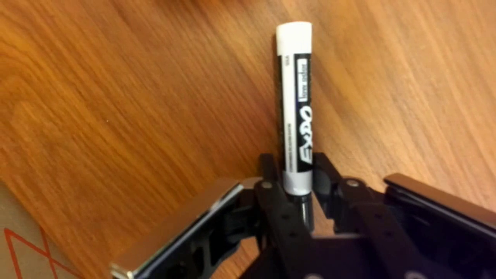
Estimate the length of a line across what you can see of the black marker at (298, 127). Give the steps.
Actual size ~ 1.6 cm
Opposite edges: (282, 127), (311, 127)
Apparent size = 311 - 282 = 29 px
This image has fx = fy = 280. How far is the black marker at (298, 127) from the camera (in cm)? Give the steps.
Depth = focal length * actual size / apparent size = 280 * 1.6 / 29 = 15.4 cm
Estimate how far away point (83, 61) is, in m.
0.163
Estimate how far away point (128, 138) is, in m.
0.171
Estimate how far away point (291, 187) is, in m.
0.164
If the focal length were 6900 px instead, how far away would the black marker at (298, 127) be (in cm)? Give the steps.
Depth = focal length * actual size / apparent size = 6900 * 1.6 / 29 = 380.7 cm
